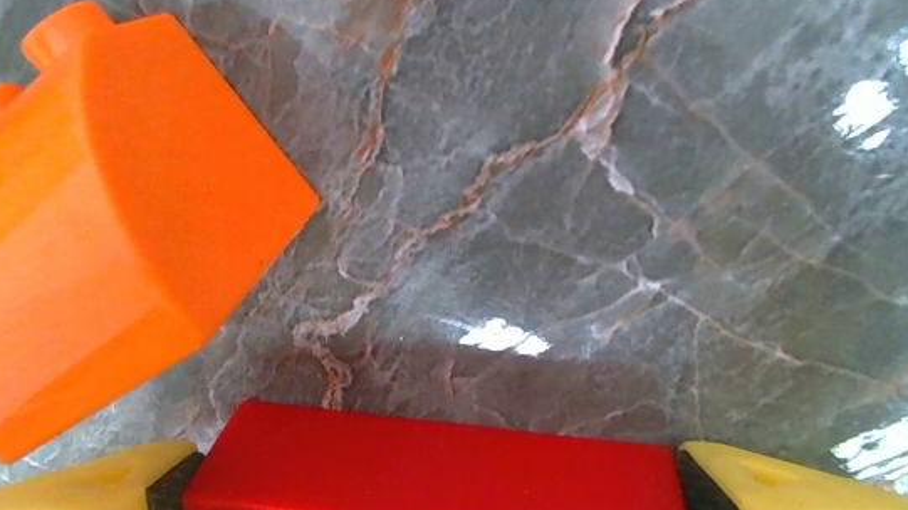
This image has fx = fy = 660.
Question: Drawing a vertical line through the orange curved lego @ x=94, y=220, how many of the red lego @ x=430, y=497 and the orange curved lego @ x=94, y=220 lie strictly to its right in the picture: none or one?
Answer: One

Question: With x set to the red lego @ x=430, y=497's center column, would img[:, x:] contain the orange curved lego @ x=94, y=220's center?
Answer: No

